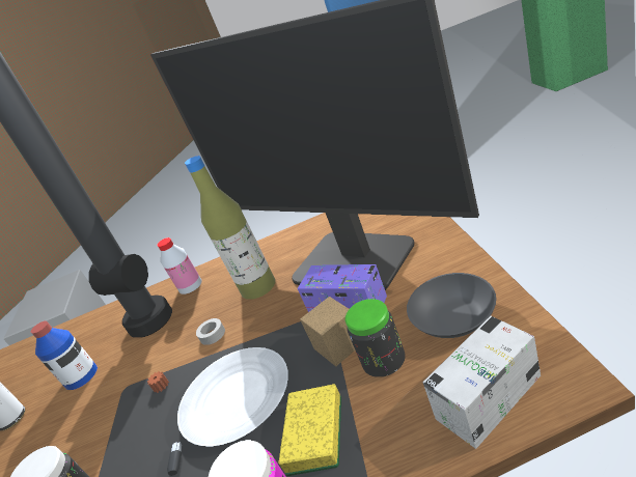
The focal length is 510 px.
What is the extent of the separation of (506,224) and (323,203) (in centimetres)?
139.9

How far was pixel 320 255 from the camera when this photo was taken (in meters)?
1.07

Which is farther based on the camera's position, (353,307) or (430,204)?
(430,204)

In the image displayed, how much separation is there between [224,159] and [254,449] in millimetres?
600

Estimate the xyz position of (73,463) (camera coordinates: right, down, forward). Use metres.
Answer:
(-0.300, 0.276, 0.662)

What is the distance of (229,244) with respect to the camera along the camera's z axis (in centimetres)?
97.1

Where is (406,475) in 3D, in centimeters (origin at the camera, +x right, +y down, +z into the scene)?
(10.8, 28.8, 62.8)

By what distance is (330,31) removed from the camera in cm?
72.5

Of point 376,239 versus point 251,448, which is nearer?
point 251,448

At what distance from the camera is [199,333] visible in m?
0.98

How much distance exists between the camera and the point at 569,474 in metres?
1.24

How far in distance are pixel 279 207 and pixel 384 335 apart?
1.352 ft

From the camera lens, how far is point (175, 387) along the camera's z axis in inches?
35.68

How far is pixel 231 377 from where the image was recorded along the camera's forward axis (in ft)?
2.85

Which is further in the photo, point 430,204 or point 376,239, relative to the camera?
point 376,239

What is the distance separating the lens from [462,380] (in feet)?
2.02

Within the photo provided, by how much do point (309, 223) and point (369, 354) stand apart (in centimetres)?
53.3
